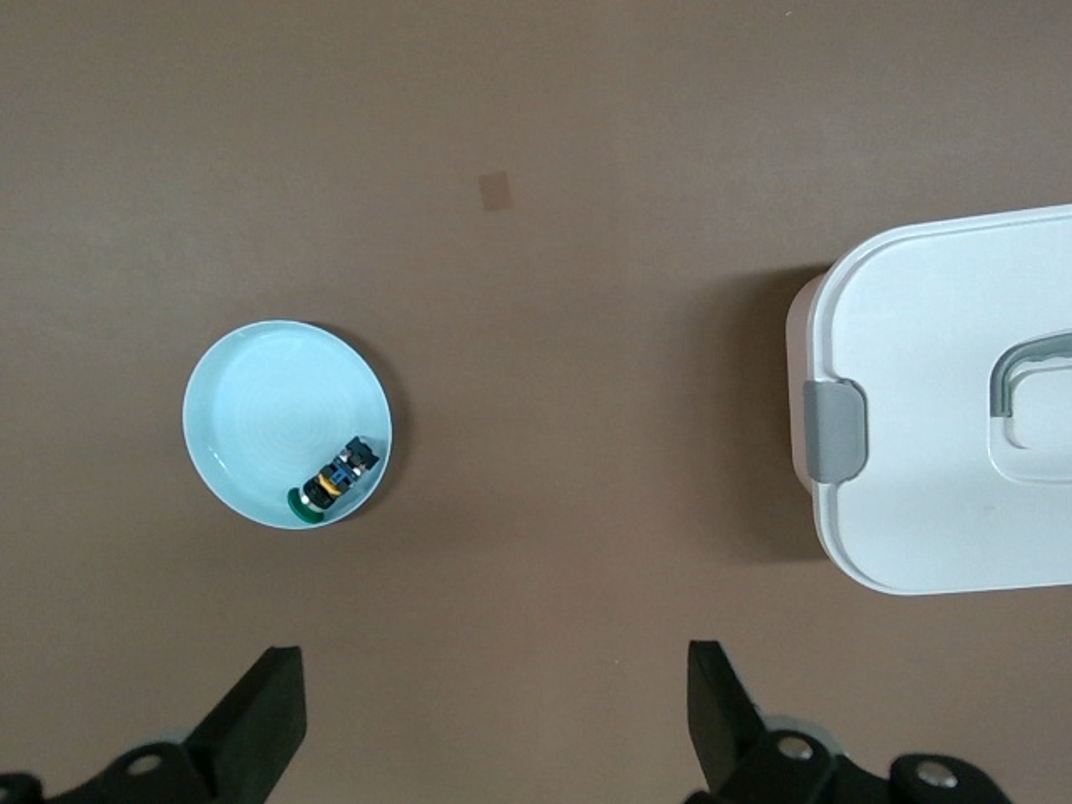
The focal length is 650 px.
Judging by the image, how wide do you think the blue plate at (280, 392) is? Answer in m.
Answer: 0.188 metres
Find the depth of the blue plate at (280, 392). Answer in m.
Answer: 0.573 metres
